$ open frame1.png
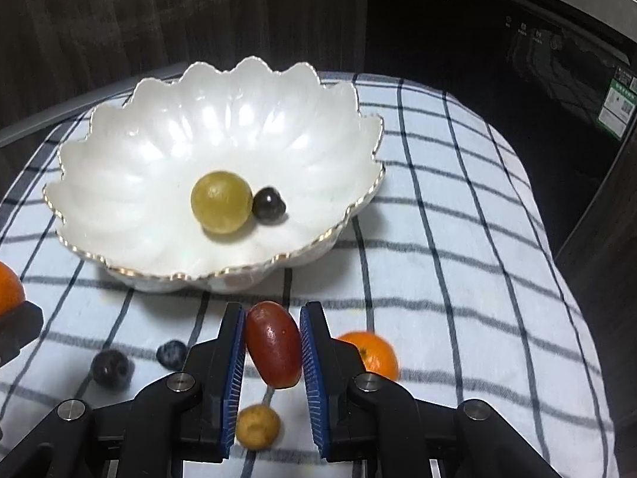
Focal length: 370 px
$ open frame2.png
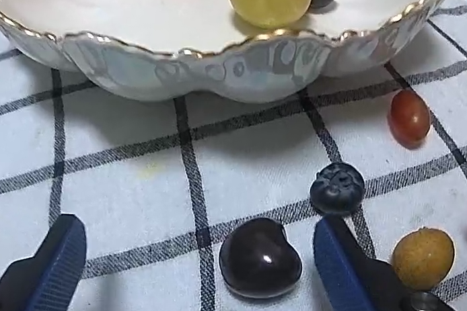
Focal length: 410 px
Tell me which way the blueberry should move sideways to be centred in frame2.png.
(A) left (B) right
A
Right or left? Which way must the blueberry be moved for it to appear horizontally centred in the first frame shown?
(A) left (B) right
B
